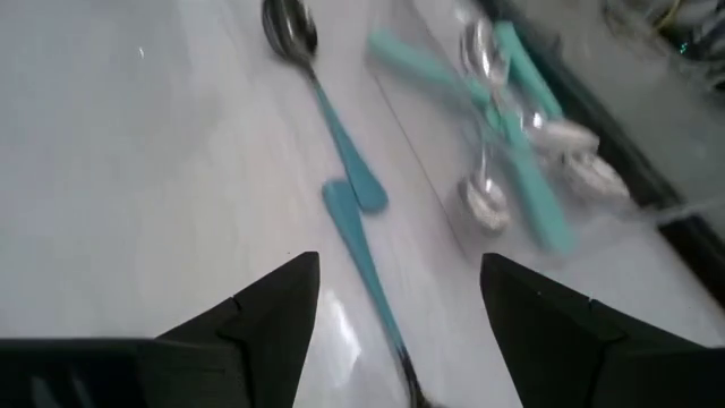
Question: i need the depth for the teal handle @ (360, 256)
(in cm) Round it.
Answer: 23 centimetres.

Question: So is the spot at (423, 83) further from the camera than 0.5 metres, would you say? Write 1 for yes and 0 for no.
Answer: 0

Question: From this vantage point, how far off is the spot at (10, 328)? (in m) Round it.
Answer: 0.18 metres.

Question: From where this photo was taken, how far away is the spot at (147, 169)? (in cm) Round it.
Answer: 23 centimetres.

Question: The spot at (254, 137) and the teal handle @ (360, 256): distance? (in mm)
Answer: 114 millimetres.

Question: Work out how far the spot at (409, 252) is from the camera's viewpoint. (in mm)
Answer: 236 millimetres.

